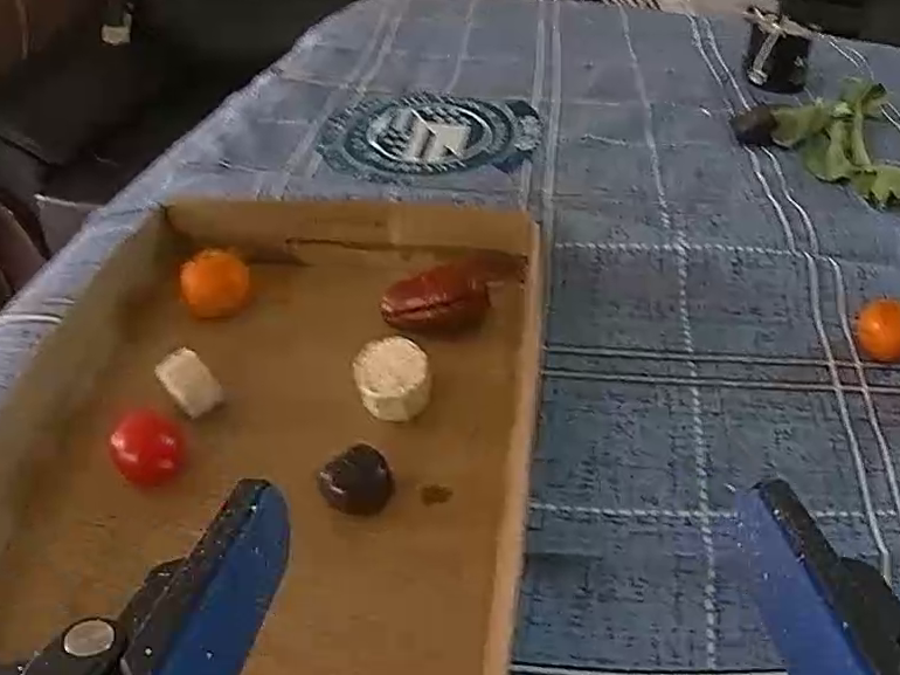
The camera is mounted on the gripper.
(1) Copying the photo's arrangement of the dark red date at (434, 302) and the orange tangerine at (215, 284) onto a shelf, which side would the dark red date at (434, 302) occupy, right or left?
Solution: right
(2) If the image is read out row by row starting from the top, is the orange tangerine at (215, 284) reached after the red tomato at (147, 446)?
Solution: no
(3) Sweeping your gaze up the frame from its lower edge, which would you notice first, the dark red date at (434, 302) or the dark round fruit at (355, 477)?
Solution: the dark round fruit
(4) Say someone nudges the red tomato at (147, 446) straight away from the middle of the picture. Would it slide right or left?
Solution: left
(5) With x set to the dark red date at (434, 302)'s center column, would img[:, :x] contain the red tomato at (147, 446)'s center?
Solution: yes
